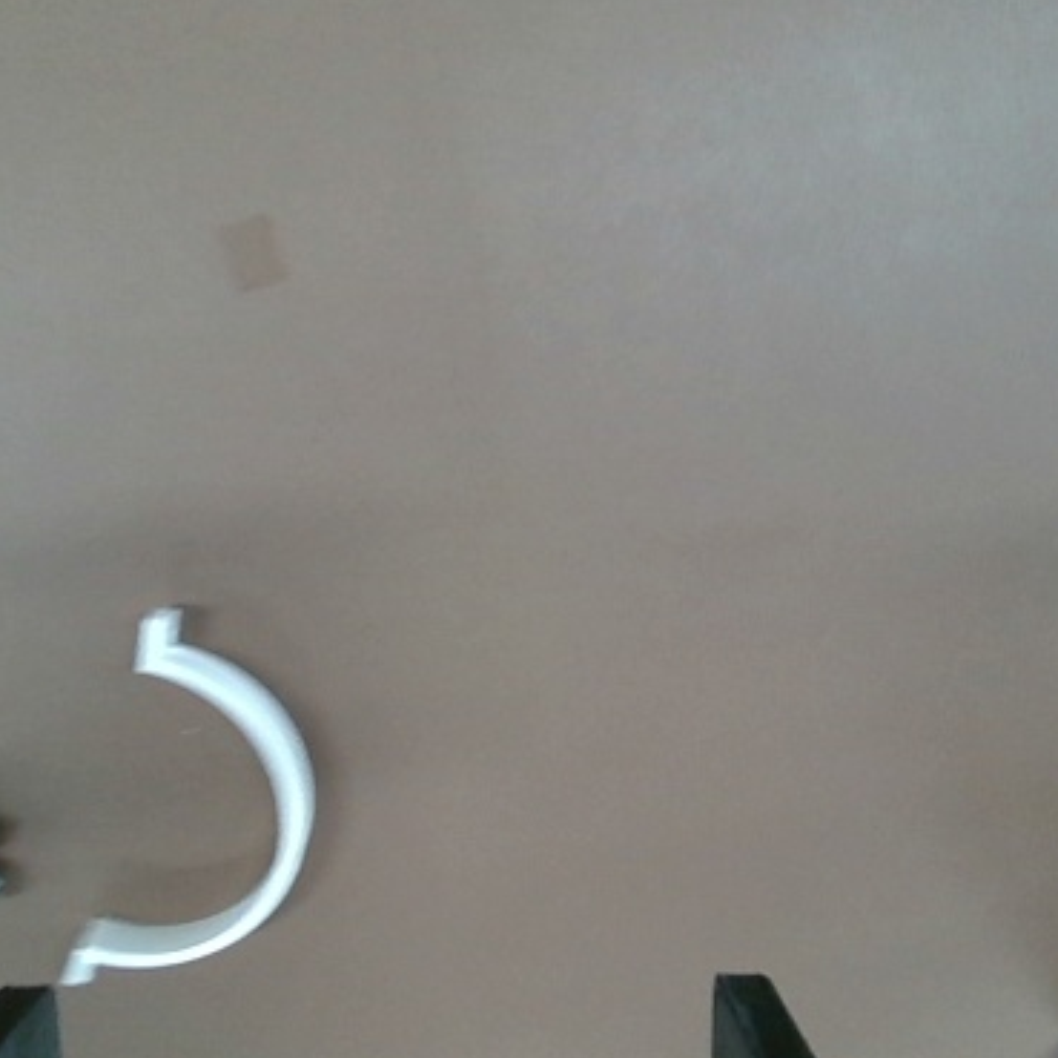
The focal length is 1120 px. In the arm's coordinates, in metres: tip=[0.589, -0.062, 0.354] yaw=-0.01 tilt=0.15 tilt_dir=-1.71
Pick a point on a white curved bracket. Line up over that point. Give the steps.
White curved bracket: at (118, 944)
Going straight down, the gripper lands at: (453, 541)
Offset right in the image: about -0.170 m
Offset up in the image: about -0.197 m
Image right, in the arm's axes = (cos(yaw), sin(yaw)) = (cos(-0.01), sin(-0.01)) = (1.000, -0.010)
Image up, in the arm's axes = (-sin(yaw), cos(yaw)) = (0.010, 1.000)
Move = offset right * image right + offset up * image up = -0.170 * (1.000, -0.010) + (-0.197) * (0.010, 1.000) = (-0.172, -0.195) m
New position = tip + move = (0.589, -0.062) + (-0.172, -0.195) = (0.417, -0.257) m
Length of the move = sqrt((-0.172)^2 + (-0.195)^2) = 0.260 m
Lined up already (within 0.02 m)? 0.260 >= 0.02, so no
